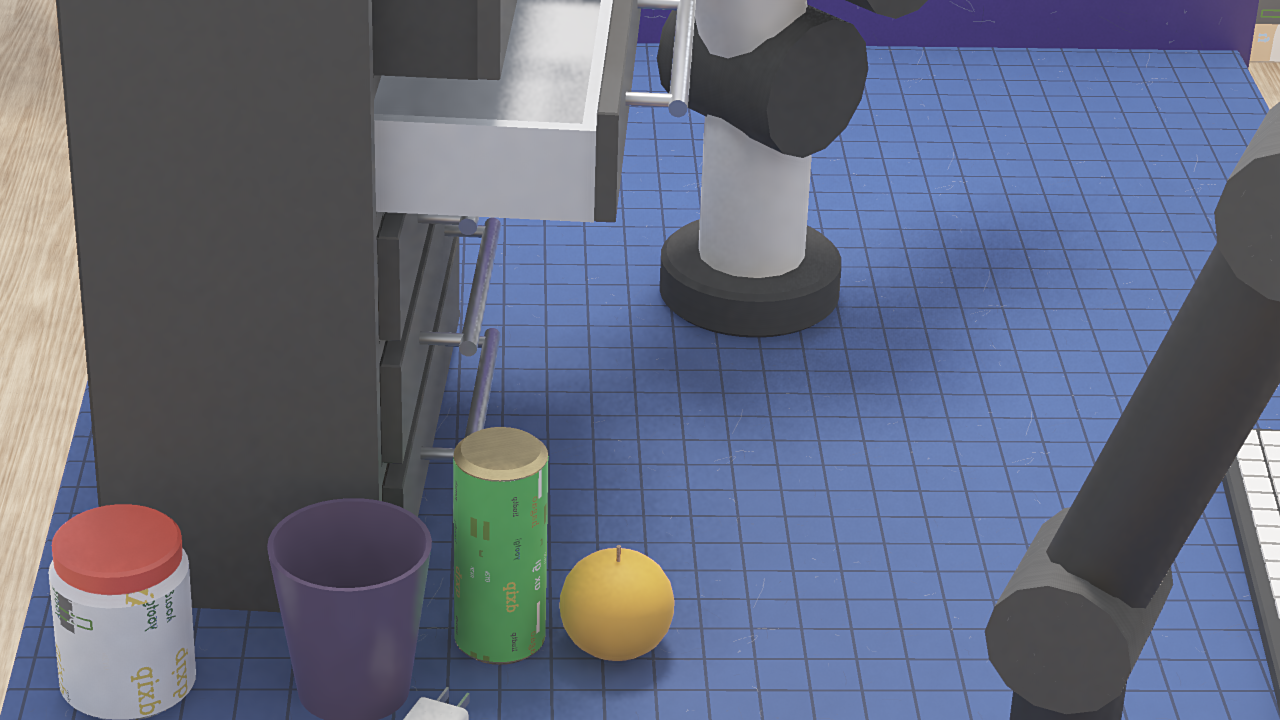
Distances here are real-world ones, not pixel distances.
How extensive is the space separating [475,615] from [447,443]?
0.24 metres

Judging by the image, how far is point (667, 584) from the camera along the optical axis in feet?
5.21

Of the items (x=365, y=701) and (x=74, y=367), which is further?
(x=74, y=367)

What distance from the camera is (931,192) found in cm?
212.7

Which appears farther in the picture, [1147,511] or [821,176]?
[821,176]

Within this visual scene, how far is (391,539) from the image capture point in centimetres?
155.9

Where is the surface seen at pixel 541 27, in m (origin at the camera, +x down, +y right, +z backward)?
(-0.208, -0.062, -1.730)

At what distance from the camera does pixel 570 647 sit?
1.61 m

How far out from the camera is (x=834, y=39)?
1845 mm

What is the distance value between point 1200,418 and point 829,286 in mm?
702

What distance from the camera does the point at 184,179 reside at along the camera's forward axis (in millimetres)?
1489

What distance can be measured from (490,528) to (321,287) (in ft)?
0.54

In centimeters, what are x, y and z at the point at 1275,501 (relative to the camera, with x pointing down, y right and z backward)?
(8.9, 40.1, -174.3)

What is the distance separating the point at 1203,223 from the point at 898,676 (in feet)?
2.10

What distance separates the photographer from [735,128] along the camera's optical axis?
6.155ft

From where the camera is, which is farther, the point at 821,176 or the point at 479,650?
the point at 821,176

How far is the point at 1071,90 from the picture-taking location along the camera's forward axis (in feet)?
7.53
